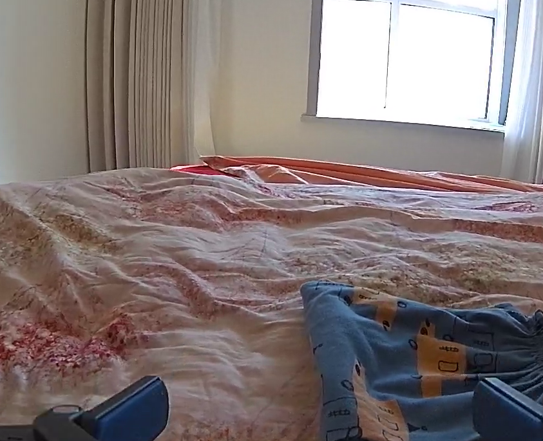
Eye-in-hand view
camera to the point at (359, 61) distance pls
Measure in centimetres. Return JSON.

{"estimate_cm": 330}

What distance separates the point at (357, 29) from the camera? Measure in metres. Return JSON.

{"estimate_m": 3.25}

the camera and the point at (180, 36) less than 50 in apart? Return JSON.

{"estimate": false}

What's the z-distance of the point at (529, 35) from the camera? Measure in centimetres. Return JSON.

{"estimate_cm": 250}

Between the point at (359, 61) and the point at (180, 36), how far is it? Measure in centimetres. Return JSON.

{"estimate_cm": 137}

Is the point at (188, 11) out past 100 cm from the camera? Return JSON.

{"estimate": true}

